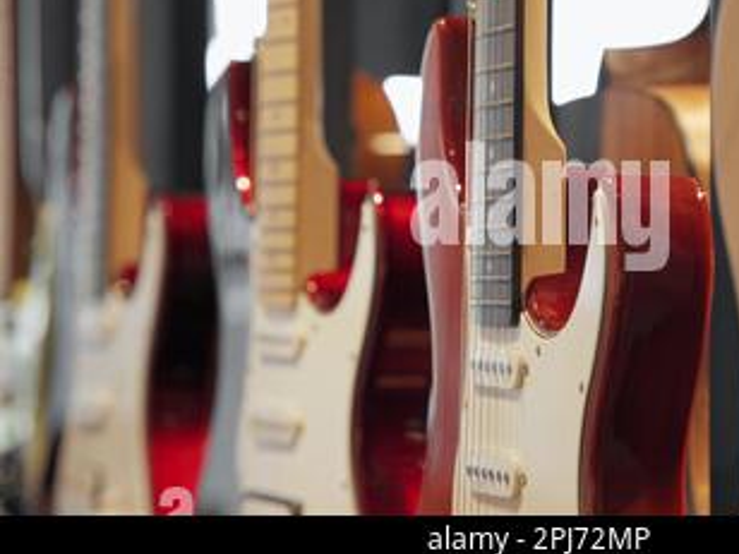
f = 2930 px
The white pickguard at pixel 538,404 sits 1.8 m from the camera.
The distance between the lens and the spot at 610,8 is 2.0 m.
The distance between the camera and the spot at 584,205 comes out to 1.8 m.
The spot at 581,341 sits 1.7 m from the camera.
